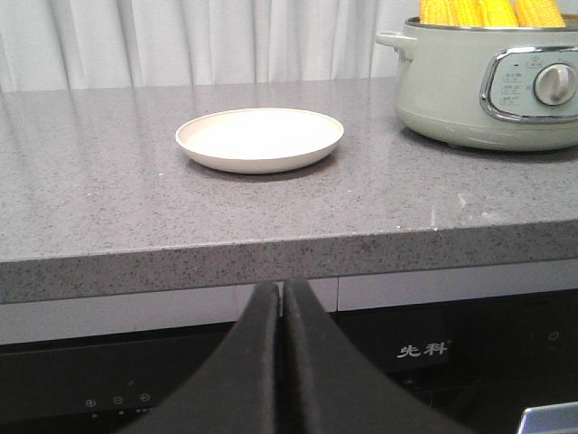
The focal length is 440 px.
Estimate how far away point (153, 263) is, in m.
0.350
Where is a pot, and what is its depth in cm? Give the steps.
Position in the image: (489, 88)
Opposite edges: (476, 146), (477, 27)
Apparent span = √((477 − 476)² + (146 − 27)²) = 119 px
Physical span ≈ 12.3 cm
Distance from the camera = focal length × physical span ÷ apparent span = 440 × 12.3 ÷ 119 = 45.5 cm
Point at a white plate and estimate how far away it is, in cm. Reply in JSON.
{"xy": [251, 140], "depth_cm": 55.7}
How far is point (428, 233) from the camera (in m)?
0.364
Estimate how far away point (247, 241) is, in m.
0.351
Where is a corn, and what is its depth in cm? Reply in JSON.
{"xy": [548, 14], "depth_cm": 55.5}
